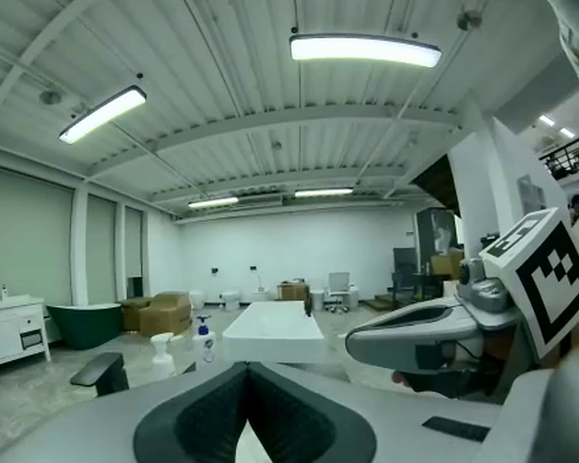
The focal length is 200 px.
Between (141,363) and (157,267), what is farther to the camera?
(157,267)

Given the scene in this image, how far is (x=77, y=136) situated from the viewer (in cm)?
129.8

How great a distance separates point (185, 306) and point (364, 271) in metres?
4.36

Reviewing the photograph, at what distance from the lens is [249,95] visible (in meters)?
1.99

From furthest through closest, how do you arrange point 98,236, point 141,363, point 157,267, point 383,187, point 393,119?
point 383,187
point 157,267
point 98,236
point 393,119
point 141,363

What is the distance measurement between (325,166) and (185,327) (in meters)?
3.88

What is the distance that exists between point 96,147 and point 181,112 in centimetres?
140.7

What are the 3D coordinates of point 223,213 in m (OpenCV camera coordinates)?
(-1.704, -0.521, 5.088)

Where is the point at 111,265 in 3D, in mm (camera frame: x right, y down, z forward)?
(-3392, 546, 2855)

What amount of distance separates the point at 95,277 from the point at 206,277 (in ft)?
9.55

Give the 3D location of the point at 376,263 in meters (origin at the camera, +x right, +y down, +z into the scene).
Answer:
(2.295, 0.769, 5.182)

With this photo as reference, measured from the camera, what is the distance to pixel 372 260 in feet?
17.02

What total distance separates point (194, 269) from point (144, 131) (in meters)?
3.98

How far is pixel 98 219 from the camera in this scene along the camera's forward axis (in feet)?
8.75

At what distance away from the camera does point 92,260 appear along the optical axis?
2434 mm

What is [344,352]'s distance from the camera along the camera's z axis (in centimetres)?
211.5

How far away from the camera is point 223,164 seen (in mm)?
3353

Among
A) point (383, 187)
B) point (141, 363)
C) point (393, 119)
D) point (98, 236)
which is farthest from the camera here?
point (383, 187)

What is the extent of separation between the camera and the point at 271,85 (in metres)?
1.90

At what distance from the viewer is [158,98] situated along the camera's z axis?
1662mm

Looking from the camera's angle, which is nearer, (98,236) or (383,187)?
(98,236)

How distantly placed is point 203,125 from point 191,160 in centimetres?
92.7

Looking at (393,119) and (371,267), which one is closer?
(393,119)
